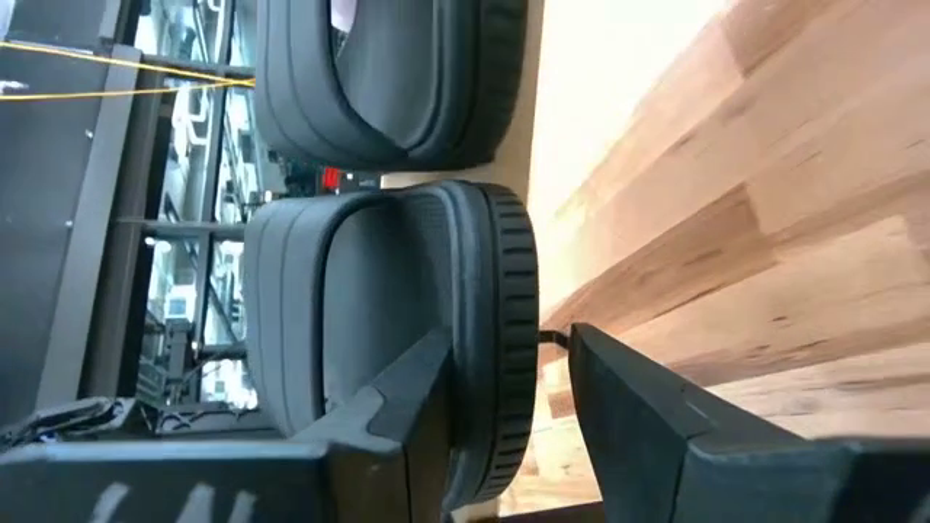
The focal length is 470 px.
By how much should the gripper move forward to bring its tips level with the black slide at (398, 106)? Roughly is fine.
I'd say 32 millimeters.
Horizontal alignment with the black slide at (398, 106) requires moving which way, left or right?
It's left for the black slide at (398, 106).
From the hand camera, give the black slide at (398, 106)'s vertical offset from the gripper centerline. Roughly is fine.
You need 51 millimeters up.
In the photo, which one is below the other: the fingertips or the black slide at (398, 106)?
In the photo, the fingertips are below the black slide at (398, 106).
